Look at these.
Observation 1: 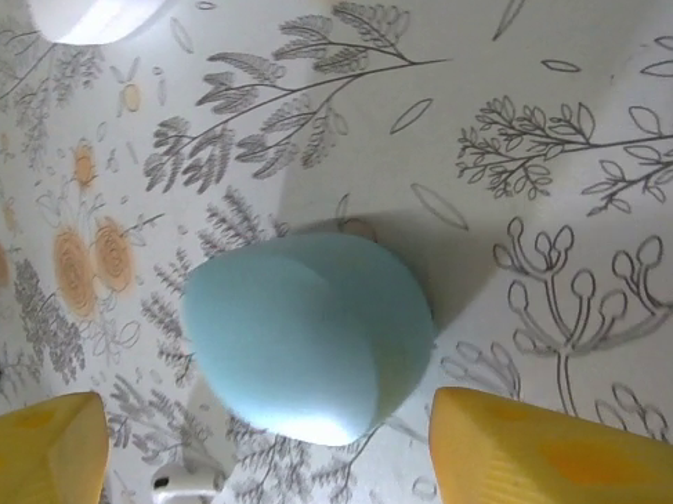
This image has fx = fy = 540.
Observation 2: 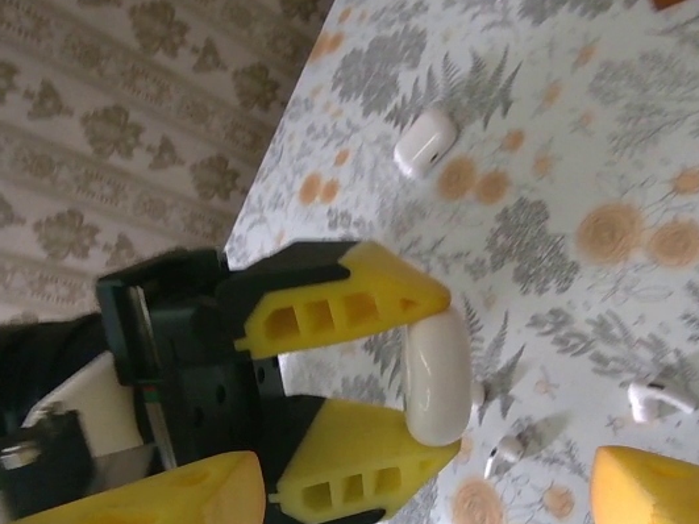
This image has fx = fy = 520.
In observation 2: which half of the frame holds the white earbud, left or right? Right.
